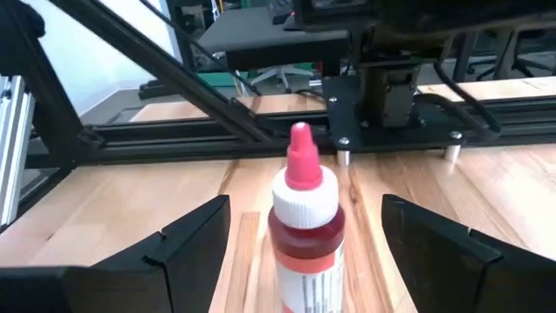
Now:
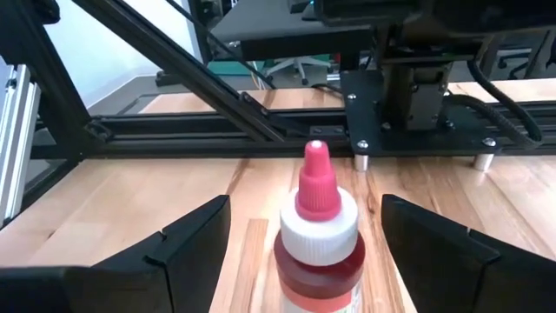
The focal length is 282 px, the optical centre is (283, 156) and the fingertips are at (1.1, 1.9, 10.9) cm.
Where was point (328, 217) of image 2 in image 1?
[313, 186]
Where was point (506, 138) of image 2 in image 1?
[471, 132]
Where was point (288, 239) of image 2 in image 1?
[280, 209]
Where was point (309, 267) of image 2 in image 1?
[298, 231]
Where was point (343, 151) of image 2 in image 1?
[327, 149]
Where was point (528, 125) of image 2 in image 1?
[488, 119]
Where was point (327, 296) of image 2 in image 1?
[314, 256]
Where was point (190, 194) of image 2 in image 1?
[184, 194]
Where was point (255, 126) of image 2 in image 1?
[244, 128]
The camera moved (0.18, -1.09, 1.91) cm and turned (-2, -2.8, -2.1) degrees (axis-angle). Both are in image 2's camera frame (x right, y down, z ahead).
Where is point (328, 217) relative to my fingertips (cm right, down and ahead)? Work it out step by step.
In image 1: (313, 186)
Lens distortion: small
Corrected for the turn = (313, 186) rotated by (2, 2.8, 2.1) degrees = (326, 178)
Parallax in y = 178 − 217 = -39 px
Pixels from centre = 178 − 156 = 22 px
Depth = (focal length × move down − pixels from centre × move ahead) / parallax = (282 × (-1.09) − 22 × 1.91) / (-39) = (-307.38 − 42.02) / (-39) = -349.4 / (-39) = 9.0 cm
Right of the camera = (x − centre x) × depth / focal length = (328 − 283) × 9.0 / 282 = 1.4 cm
Down from the camera = (y − centre y) × depth / focal length = (217 − 156) × 9.0 / 282 = 1.9 cm
From the fingertips = (right, down, depth) − fingertips = (1.4, 1.9, 9.0) − (1.1, 1.9, 10.9) = (0.3, 0.0, -1.9) cm
Between the fingers? yes
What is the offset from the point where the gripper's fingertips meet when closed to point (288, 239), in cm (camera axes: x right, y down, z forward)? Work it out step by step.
In image 1: (280, 209)
Lens distortion: small
Corrected for the turn = (280, 209) rotated by (2, 2.8, 2.1) degrees = (292, 199)
Parallax in y = 199 − 239 = -40 px
Pixels from centre = 199 − 156 = 43 px
Depth = (focal length × move down − pixels from centre × move ahead) / parallax = (282 × (-1.09) − 43 × 1.91) / (-40) = (-307.38 − 82.13) / (-40) = -389.51 / (-40) = 9.7 cm
Right of the camera = (x − centre x) × depth / focal length = (288 − 283) × 9.7 / 282 = 0.2 cm
Down from the camera = (y − centre y) × depth / focal length = (239 − 156) × 9.7 / 282 = 2.9 cm
From the fingertips = (right, down, depth) − fingertips = (0.2, 2.9, 9.7) − (1.1, 1.9, 10.9) = (-0.9, 1.0, -1.2) cm
Between the fingers? yes
